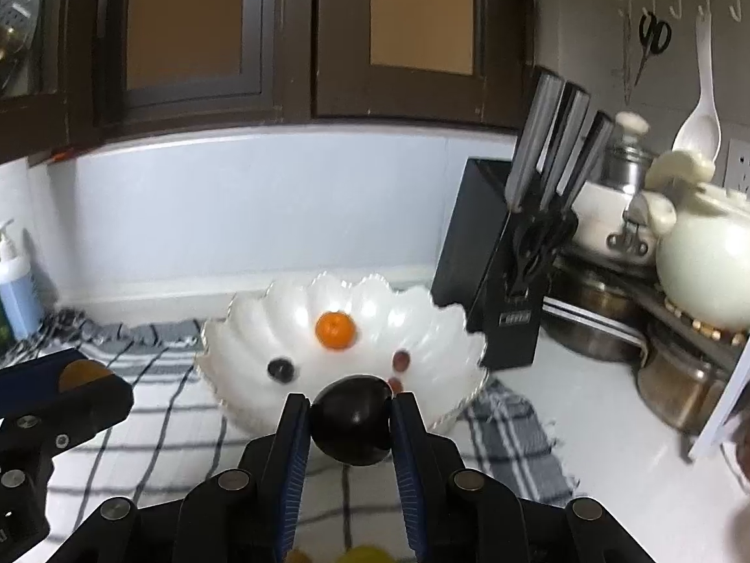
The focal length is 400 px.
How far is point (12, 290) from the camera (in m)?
0.399
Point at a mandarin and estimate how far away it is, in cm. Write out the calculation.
Position in the image: (335, 329)
Opposite edges: (314, 331), (358, 331)
Size in pixels = 358 − 314 = 44 px
True size ≈ 5.0 cm
Distance from the camera = focal length × true size / size in pixels = 400 × 5.0 / 44 = 45.5 cm
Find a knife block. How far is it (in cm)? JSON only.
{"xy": [499, 264], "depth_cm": 39.2}
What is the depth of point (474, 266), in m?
0.419
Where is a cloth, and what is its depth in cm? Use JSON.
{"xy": [163, 434], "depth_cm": 34.3}
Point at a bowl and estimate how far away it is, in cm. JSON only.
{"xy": [344, 363], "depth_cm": 44.8}
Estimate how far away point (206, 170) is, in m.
0.465
